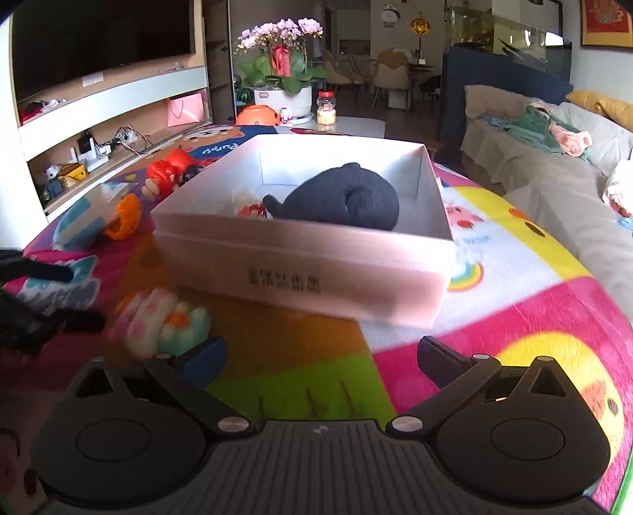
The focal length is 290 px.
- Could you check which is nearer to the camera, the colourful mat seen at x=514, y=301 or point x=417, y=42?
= colourful mat seen at x=514, y=301
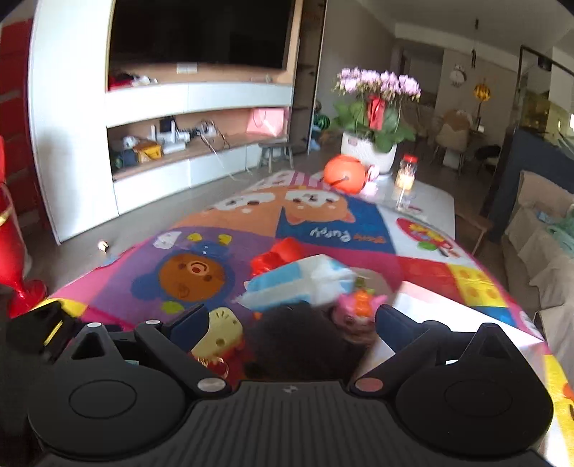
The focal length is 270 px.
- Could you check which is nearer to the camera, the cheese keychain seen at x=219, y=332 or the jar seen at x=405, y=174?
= cheese keychain
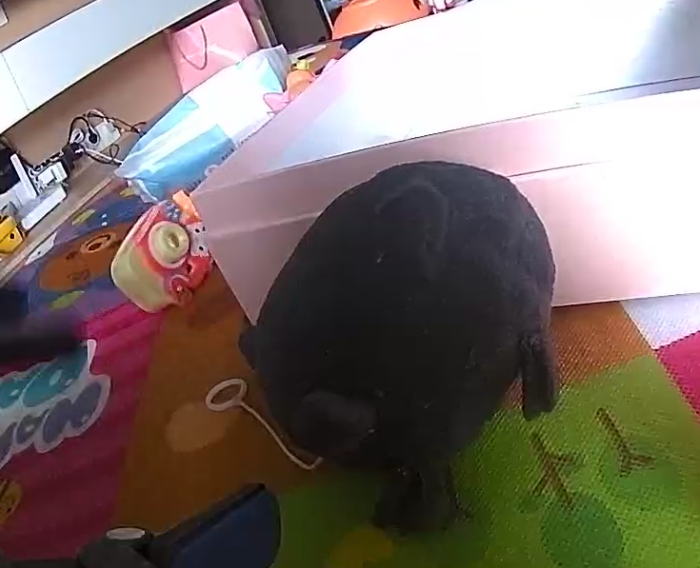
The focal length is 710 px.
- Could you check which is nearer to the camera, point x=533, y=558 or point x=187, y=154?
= point x=533, y=558
